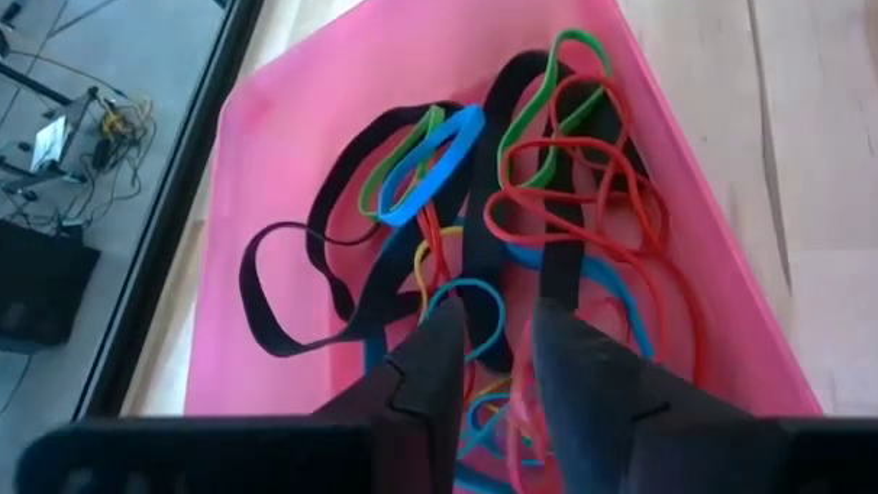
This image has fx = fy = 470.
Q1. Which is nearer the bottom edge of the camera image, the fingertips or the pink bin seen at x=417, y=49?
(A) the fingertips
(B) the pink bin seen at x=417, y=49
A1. A

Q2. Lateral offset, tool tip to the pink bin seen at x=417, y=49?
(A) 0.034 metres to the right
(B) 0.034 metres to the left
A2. B

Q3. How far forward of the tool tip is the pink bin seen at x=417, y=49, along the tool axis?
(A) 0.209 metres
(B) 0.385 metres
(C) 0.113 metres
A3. A

